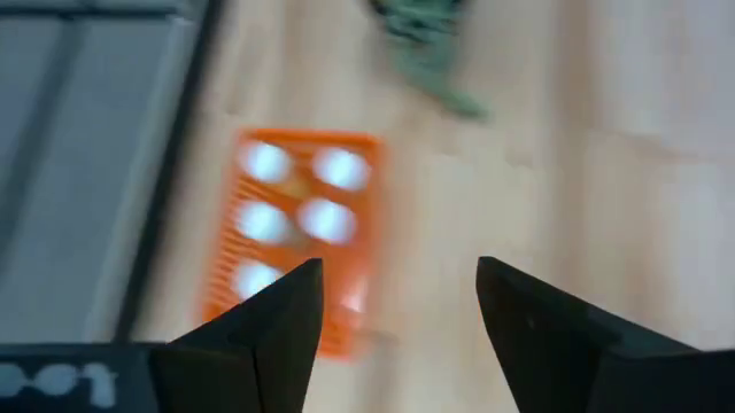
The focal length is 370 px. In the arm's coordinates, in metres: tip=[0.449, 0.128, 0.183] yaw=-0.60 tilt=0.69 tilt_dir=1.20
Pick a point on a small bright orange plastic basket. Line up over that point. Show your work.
Small bright orange plastic basket: pixel (300, 211)
Going straight down, the gripper lands at: (429, 309)
Gap right in the picture ≈ -0.080 m
Gap up in the picture ≈ 0.063 m
Picture right, in the arm's axes = (cos(yaw), sin(yaw)) = (cos(-0.60), sin(-0.60)) = (0.825, -0.565)
Picture up, in the arm's axes = (-sin(yaw), cos(yaw)) = (0.565, 0.825)
Move = gap right * picture right + gap up * picture up = -0.080 * (0.825, -0.565) + 0.063 * (0.565, 0.825) = (-0.030, 0.097) m
Target = tip + move = (0.449, 0.128) + (-0.030, 0.097) = (0.419, 0.225) m
Length of the move = sqrt((-0.030)^2 + 0.097^2) = 0.102 m
Lined up before moving (within 0.02 m)? 0.102 >= 0.02, so no
